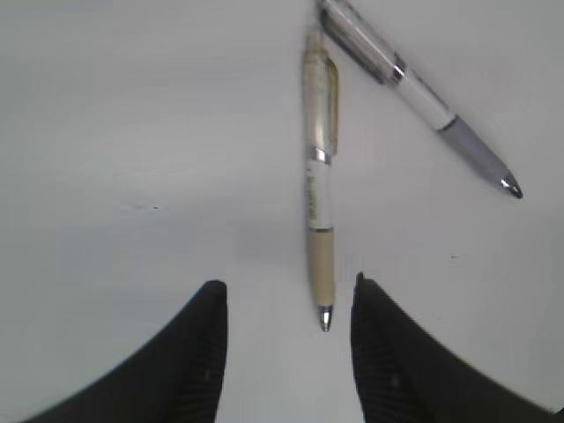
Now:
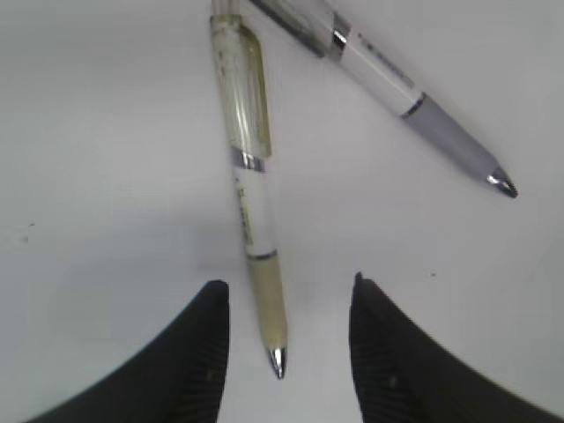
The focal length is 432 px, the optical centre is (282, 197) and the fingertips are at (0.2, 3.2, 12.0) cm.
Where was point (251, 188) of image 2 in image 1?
[319, 176]
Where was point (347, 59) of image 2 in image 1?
[402, 86]
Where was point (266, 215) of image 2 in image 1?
[329, 198]
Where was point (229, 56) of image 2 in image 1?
[317, 79]
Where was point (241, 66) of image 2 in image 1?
[325, 87]
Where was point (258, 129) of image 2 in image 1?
[330, 133]
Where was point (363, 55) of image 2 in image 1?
[414, 85]
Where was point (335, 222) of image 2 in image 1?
[379, 210]
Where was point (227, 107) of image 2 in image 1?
[309, 116]
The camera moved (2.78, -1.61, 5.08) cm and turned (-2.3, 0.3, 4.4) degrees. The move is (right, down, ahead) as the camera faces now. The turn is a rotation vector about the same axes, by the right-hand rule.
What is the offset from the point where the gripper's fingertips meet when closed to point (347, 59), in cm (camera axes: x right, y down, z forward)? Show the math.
Match in image 1: (402, 86)
Lens distortion: small
Corrected for the turn = (402, 86) rotated by (2.3, -0.3, -4.4) degrees = (391, 59)
Disparity in x = 391 − 347 = 44 px
Pixels from centre = 391 − 282 = 109 px
Depth = (focal length × move right − pixels from centre × move ahead) ÷ disparity = (432 × 2.78 − 109 × 5.08) ÷ 44 = (1200.96 − 553.72) ÷ 44 = 647.24 ÷ 44 = 14.7 cm
Right of the camera = (x − centre x) × depth ÷ focal length = (347 − 282) × 14.7 ÷ 432 = 2.2 cm
Down from the camera = (y − centre y) × depth ÷ focal length = (59 − 197) × 14.7 ÷ 432 = -4.7 cm
Offset = (right, down, depth) − fingertips = (2.2, -4.7, 14.7) − (0.2, 3.2, 12.0) = (2.0, -7.9, 2.7) cm
Would the fingertips close on that exact spot? no
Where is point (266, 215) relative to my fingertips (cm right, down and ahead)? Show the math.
Match in image 1: (329, 198)
Lens distortion: small
Corrected for the turn = (329, 198) rotated by (2.3, -0.3, -4.4) degrees = (326, 177)
Disparity in x = 326 − 266 = 60 px
Pixels from centre = 326 − 282 = 44 px
Depth = (focal length × move right − pixels from centre × move ahead) ÷ disparity = (432 × 2.78 − 44 × 5.08) ÷ 60 = (1200.96 − 223.52) ÷ 60 = 977.44 ÷ 60 = 16.3 cm
Right of the camera = (x − centre x) × depth ÷ focal length = (266 − 282) × 16.3 ÷ 432 = -0.6 cm
Down from the camera = (y − centre y) × depth ÷ focal length = (215 − 197) × 16.3 ÷ 432 = 0.7 cm
Offset = (right, down, depth) − fingertips = (-0.6, 0.7, 16.3) − (0.2, 3.2, 12.0) = (-0.8, -2.5, 4.3) cm
Would the fingertips close on that exact spot? no
